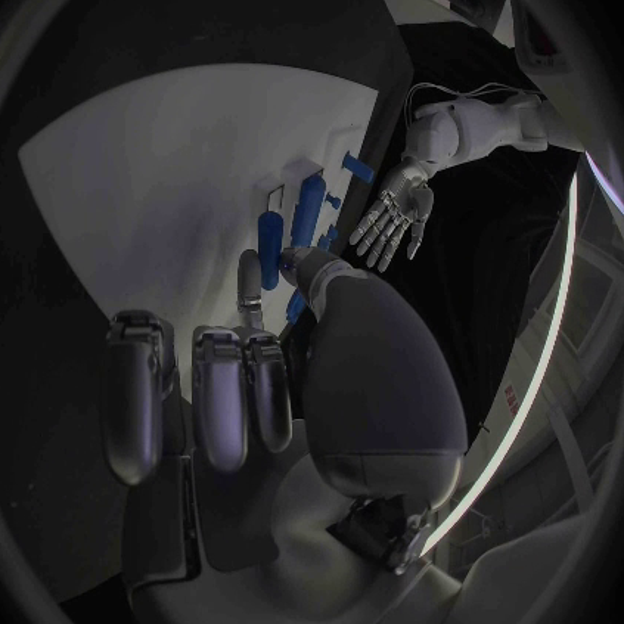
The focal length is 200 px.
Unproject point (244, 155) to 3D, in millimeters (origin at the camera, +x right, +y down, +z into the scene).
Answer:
(-43, -83, 110)

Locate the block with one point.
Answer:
[273,232]

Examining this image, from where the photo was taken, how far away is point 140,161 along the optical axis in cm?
5.5

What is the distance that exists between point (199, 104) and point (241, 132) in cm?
3.5

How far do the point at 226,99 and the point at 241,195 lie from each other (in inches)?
2.25

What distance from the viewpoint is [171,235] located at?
91mm

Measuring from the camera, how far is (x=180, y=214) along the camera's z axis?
0.090 metres

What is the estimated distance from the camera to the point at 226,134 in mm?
89

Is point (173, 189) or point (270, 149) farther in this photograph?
point (270, 149)

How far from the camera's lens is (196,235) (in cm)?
11.0

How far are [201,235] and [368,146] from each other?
0.472 meters

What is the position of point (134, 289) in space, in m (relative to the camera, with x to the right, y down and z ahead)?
(-0.098, -0.009, 0.083)

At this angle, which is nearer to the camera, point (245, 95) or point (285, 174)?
point (245, 95)

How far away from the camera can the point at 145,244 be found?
77 mm

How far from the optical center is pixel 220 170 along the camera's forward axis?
10.0 centimetres

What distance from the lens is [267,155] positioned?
0.129 metres

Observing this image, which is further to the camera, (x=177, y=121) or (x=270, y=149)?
(x=270, y=149)
